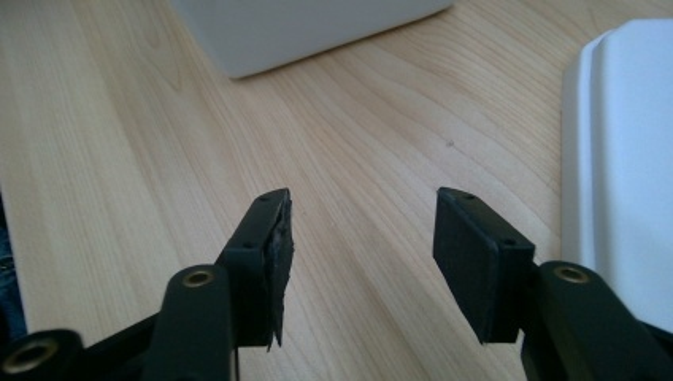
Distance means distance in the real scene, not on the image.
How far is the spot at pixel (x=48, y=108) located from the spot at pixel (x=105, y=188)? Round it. That's roughly 9cm.
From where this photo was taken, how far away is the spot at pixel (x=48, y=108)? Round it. 24cm from the camera.
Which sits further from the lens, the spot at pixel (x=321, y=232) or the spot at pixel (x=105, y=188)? The spot at pixel (x=105, y=188), by depth.
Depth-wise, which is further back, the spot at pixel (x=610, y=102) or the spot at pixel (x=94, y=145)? That would be the spot at pixel (x=94, y=145).
